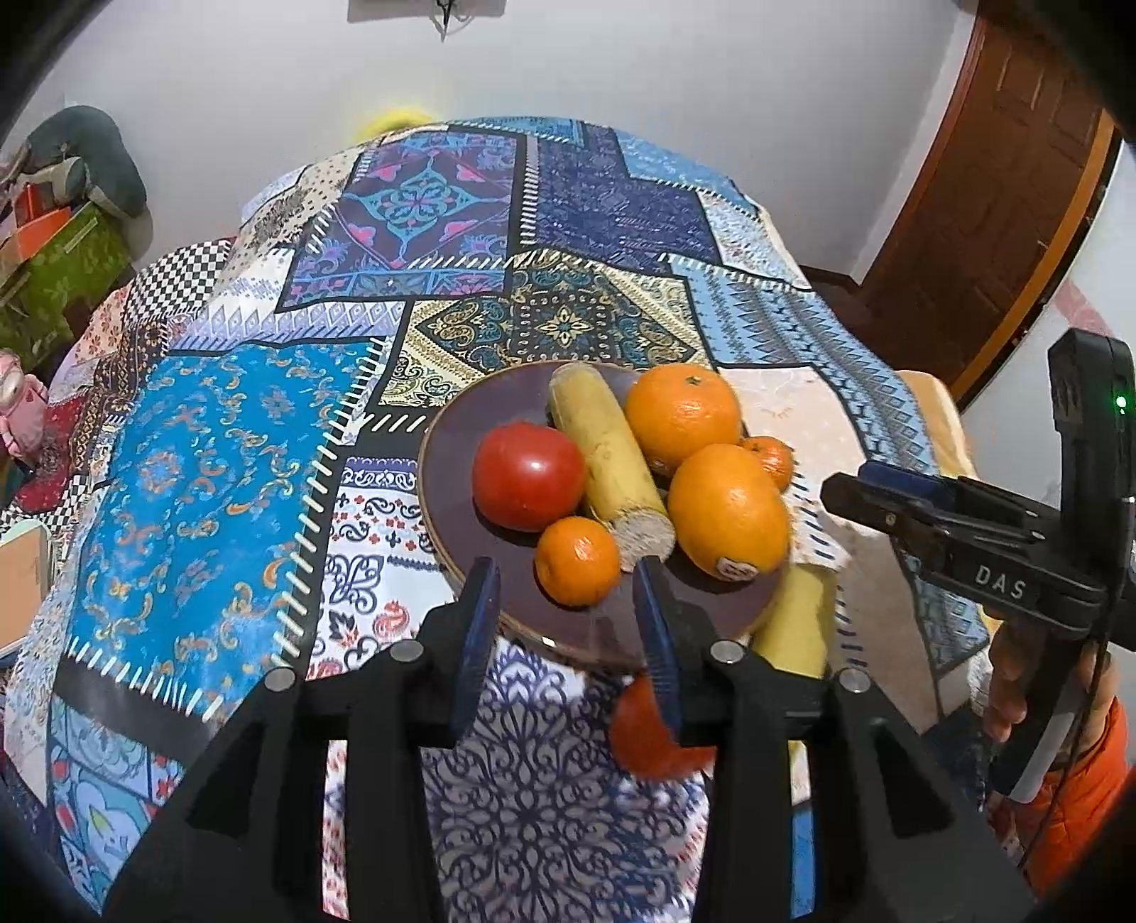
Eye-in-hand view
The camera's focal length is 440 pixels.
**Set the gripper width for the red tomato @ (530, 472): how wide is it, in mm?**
46 mm

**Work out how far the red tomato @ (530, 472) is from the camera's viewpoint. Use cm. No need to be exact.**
17 cm

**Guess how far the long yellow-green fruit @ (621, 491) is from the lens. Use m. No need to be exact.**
0.18 m

